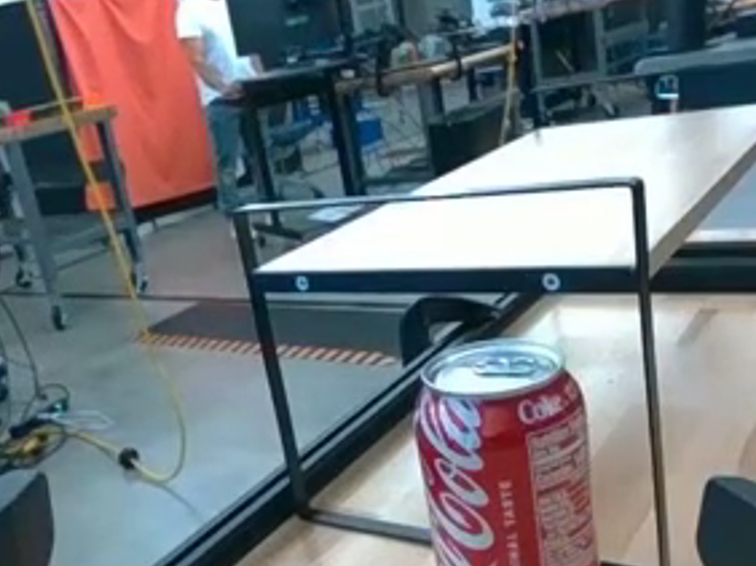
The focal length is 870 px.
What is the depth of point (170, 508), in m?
2.373
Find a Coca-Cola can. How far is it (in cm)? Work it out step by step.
Pixel: (513, 505)
Opposite edges: (431, 512), (591, 495)
Size in the image = √((591 - 431)² + (512 - 495)²) = 161 px
Real size ≈ 6.0 cm
Depth = focal length · real size / size in the image = 870 · 6.0 / 161 = 32.4 cm
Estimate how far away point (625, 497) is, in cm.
44.8
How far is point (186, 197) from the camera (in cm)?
521.1
